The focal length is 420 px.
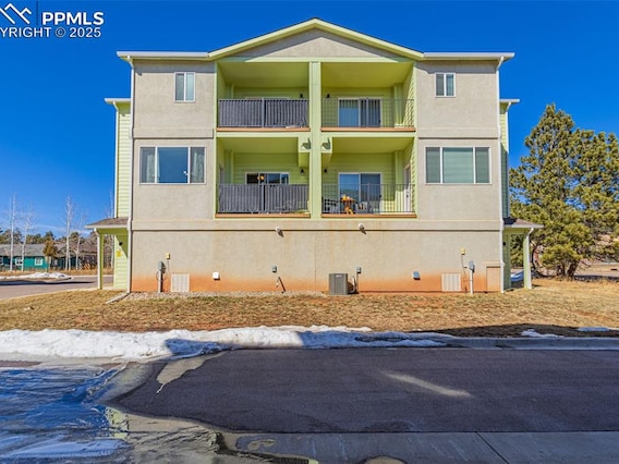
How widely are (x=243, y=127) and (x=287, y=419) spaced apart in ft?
41.8

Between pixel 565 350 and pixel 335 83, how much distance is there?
43.3 feet

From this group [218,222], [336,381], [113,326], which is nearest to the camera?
[336,381]

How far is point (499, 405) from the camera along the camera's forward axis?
483 cm

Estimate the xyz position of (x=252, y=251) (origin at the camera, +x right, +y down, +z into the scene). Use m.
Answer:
(-2.05, 0.68, 15.13)

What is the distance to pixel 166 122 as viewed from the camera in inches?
611

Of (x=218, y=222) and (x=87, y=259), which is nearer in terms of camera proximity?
(x=218, y=222)

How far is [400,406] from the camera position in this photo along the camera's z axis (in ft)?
15.8

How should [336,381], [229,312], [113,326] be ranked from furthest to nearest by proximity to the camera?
[229,312]
[113,326]
[336,381]

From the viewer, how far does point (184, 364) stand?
6.83 m

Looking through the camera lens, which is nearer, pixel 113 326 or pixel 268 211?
pixel 113 326

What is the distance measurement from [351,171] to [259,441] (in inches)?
571

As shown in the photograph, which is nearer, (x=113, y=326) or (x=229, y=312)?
(x=113, y=326)

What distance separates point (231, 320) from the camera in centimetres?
1067

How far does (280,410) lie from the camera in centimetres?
474

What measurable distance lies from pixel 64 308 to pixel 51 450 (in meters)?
10.4

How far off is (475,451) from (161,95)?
15.4 metres

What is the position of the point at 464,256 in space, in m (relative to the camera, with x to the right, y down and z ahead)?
(5.62, 0.89, 15.17)

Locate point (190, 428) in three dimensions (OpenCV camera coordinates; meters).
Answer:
(-1.20, 1.98, 4.26)

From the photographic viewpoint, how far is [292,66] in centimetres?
1617

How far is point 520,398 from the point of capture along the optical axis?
5078mm

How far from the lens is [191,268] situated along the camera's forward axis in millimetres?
15052

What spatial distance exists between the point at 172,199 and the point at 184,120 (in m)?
2.98
